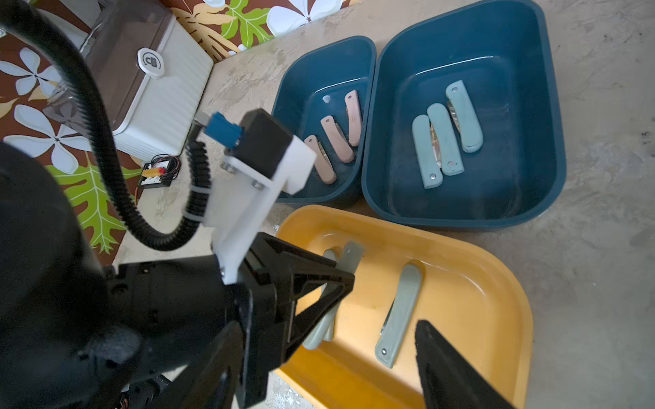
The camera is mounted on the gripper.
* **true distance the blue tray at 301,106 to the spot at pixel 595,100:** 37.6cm.
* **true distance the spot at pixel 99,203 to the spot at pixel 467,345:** 83.5cm.
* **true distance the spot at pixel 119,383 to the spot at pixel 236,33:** 76.5cm.
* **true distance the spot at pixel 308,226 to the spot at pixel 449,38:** 28.7cm.
